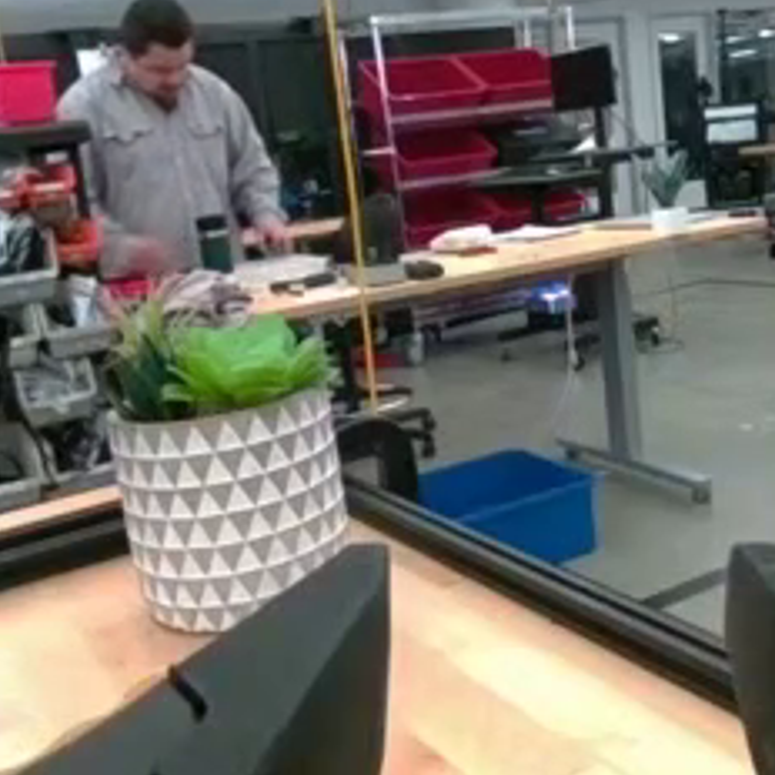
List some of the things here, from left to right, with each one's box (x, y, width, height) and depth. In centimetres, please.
green succulent plant: [104, 294, 223, 127]; 60.7 cm
white patterned plant pot: [110, 391, 237, 240]; 59.1 cm
wooden workbench: [254, 217, 511, 104]; 270.8 cm
metal shelving rack: [351, 7, 257, 334]; 534.2 cm
red plastic bin: [357, 57, 127, 63]; 464.3 cm
red plastic bin: [374, 127, 124, 60]; 461.1 cm
blue plastic bin: [421, 451, 177, 114]; 262.4 cm
red plastic bin: [454, 50, 101, 54]; 474.9 cm

